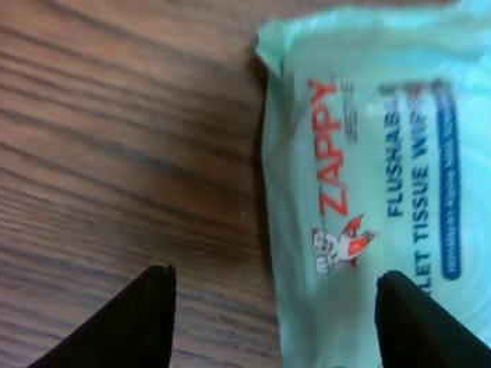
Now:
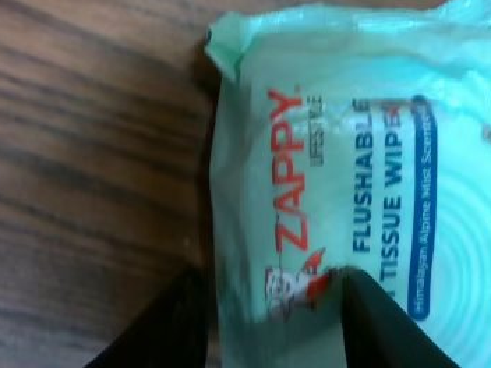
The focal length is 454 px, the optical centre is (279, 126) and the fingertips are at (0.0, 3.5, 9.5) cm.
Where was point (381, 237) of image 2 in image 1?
[412, 202]
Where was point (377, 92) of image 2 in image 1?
[401, 78]
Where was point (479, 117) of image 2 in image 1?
out of view
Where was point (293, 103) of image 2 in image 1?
[329, 90]
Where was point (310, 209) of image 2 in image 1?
[348, 180]
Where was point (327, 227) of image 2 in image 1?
[364, 196]
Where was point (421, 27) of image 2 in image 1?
[440, 20]
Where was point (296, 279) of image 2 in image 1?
[339, 240]
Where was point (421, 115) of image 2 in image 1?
[441, 94]
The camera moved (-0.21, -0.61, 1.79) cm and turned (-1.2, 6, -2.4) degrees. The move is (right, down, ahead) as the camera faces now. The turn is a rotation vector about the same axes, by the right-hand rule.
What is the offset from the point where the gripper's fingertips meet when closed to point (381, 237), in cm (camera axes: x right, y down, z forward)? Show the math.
Match in image 1: (412, 202)
Lens distortion: small
Without the rotation = (412, 202) rotated by (1.2, -6, 2.4) degrees = (358, 195)
Disparity in y = 195 - 237 = -42 px
Pixels from centre = 195 - 126 = 69 px
Depth = (focal length × move down - pixels from centre × move ahead) / disparity = (454 × (-0.61) - 69 × 1.79) / (-42) = (-276.94 - 123.51) / (-42) = -400.45 / (-42) = 9.5 cm
Right of the camera = (x - centre x) × depth / focal length = (381 - 279) × 9.5 / 454 = 2.1 cm
Down from the camera = (y - centre y) × depth / focal length = (237 - 126) × 9.5 / 454 = 2.3 cm
From the fingertips = (right, down, depth) - fingertips = (2.1, 2.3, 9.5) - (0.0, 3.5, 9.5) = (2.1, -1.2, 0.0) cm
Is that point where the fingertips would close? maybe
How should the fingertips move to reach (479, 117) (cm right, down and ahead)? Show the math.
Match in image 1: out of view, so can't triangulate
Depth ≈ 9.5 cm
Right of the camera = (x - centre x) × depth / focal length = (479 - 279) × 9.5 / 454 = 4.2 cm
Down from the camera = (y - centre y) × depth / focal length = (117 - 126) × 9.5 / 454 = -0.2 cm
From the fingertips = (right, down, depth) - fingertips = (4.2, -0.2, 9.5) - (0.0, 3.5, 9.5) = (4.2, -3.7, 0.0) cm
Is that point where the fingertips would close? no
